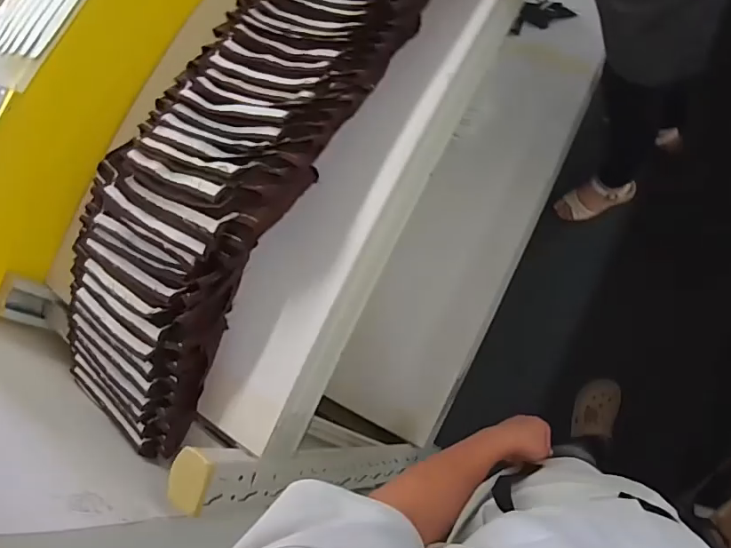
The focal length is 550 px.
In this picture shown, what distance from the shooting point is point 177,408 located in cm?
66.8

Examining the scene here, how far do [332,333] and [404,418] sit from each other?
616 millimetres

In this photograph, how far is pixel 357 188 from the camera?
0.70 m

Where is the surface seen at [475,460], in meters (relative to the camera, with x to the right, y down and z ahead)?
(0.115, 0.201, 0.557)

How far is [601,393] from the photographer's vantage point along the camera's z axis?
1.21 m

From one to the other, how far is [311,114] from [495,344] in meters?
0.83

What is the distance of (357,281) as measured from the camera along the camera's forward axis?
69.0 cm

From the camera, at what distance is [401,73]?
70.7 centimetres

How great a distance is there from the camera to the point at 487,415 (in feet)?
4.20

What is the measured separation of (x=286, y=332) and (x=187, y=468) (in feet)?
0.69

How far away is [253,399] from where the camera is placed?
2.190ft

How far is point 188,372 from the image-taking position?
2.156 feet

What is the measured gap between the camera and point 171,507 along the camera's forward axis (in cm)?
56.3

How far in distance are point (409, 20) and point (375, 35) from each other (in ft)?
0.18

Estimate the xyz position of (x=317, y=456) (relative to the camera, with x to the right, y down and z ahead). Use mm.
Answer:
(-76, 269, 780)

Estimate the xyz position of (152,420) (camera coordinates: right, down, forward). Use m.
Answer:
(-0.291, 0.193, 0.683)
